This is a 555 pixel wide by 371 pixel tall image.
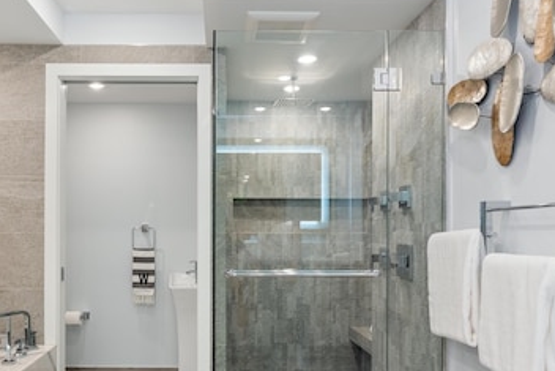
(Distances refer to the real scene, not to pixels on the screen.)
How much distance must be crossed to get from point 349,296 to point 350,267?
0.43 ft

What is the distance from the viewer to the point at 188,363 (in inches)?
148

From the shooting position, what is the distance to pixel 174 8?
10.1 ft

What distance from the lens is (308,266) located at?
7.86 feet

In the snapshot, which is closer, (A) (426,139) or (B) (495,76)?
(B) (495,76)

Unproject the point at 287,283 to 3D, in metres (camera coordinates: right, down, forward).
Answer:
(0.04, 0.45, 2.40)

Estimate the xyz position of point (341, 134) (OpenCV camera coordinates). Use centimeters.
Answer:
(27, -22, 243)

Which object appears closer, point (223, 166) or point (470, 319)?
point (470, 319)

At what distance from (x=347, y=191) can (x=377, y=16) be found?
972mm

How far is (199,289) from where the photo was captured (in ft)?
9.84

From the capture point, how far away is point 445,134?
2453 mm

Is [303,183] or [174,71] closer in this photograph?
[303,183]

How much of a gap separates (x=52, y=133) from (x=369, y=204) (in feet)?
6.04

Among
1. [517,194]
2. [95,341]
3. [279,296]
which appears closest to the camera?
[517,194]

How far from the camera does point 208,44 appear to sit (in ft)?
10.2

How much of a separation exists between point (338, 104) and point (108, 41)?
1.50m

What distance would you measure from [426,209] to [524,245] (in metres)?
0.64

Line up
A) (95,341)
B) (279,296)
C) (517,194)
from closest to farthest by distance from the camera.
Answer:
(517,194)
(279,296)
(95,341)

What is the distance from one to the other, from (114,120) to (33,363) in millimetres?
2191

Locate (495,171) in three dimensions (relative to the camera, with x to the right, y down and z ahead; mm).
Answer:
(786, -43, 2040)

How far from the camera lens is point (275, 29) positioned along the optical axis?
2718 mm

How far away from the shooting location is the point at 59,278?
2966 millimetres

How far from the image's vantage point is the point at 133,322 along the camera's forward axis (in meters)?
4.09
